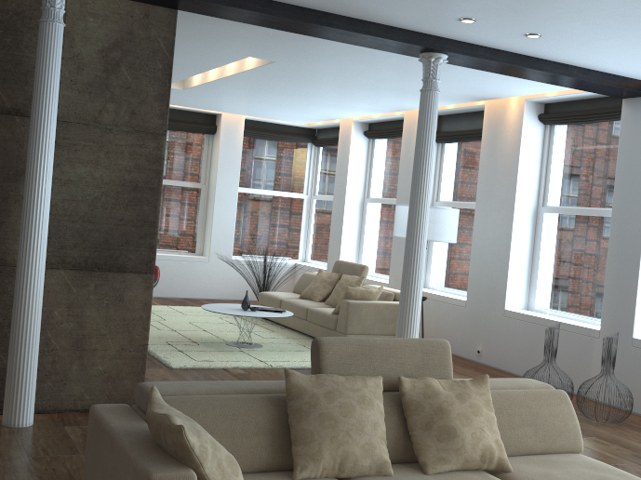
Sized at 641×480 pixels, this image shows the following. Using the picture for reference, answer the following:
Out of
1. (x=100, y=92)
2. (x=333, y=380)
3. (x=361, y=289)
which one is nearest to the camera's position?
(x=333, y=380)

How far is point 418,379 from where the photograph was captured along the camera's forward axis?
4.09 m

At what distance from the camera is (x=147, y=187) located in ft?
19.3

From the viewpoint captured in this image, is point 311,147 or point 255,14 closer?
point 255,14

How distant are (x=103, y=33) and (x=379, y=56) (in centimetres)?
267

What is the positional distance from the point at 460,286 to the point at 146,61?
5.83 meters

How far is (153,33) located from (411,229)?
249cm

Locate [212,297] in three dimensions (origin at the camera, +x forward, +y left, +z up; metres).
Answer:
(13.35, 1.75, -0.93)

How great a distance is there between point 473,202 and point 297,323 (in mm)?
2686

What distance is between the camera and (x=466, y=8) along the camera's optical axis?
5.52 metres

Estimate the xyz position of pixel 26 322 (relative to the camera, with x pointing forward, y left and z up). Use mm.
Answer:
(5267, 1881, -526)

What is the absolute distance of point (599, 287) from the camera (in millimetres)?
8406

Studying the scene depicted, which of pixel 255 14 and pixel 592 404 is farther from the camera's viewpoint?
pixel 592 404

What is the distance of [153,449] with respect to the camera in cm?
313

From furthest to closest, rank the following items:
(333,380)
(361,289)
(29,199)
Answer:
(361,289) → (29,199) → (333,380)

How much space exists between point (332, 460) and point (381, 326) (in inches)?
234

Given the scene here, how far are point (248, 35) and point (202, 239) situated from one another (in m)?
6.89

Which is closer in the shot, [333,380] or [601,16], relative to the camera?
[333,380]

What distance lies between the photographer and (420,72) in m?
7.97

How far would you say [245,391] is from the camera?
12.5 feet

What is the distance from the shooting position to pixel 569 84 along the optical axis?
735 cm

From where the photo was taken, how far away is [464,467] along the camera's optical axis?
3.90 meters

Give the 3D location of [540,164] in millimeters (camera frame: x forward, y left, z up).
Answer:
(9263, -2471, 851)
